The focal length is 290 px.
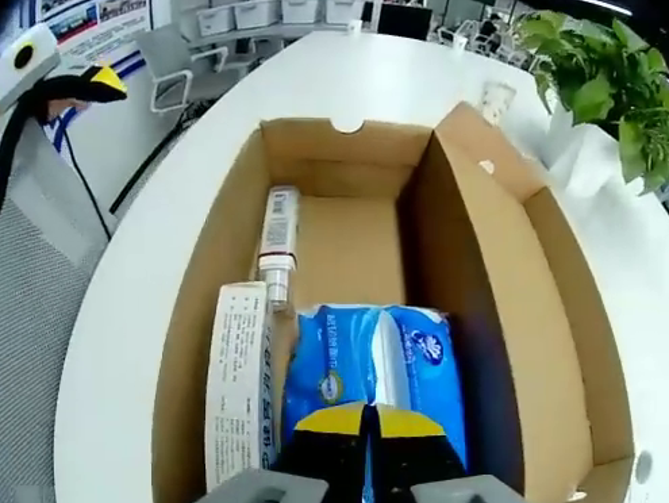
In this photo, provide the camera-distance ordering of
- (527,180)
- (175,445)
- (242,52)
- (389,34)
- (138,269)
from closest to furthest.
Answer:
1. (175,445)
2. (138,269)
3. (527,180)
4. (389,34)
5. (242,52)

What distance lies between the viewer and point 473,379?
12.6cm

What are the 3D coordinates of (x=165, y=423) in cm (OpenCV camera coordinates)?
(-7.6, 7.1, 9.1)

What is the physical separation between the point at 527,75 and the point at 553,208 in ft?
4.503

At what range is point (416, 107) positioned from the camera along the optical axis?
46.4 cm

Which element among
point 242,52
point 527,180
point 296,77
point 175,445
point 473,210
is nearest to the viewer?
point 175,445

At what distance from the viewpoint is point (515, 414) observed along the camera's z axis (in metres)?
0.088

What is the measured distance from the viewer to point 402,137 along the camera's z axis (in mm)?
233

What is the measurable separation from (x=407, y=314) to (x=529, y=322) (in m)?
0.070

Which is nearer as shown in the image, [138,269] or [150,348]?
[150,348]

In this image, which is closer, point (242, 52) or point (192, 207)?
point (192, 207)

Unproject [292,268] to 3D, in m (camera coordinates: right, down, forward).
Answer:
(-0.032, 0.013, 0.215)

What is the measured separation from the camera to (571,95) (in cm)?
25.4

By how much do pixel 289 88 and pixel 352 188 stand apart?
36.6cm

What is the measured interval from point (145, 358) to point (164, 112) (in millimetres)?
2158

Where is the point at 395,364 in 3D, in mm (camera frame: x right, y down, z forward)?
(30, 56, 133)

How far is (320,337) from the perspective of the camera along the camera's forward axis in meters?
0.149

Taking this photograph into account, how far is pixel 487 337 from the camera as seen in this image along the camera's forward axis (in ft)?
0.401

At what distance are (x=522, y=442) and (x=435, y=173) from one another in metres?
0.196

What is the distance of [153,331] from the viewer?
0.198 metres

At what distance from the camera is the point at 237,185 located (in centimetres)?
19.0

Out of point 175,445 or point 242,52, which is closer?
point 175,445
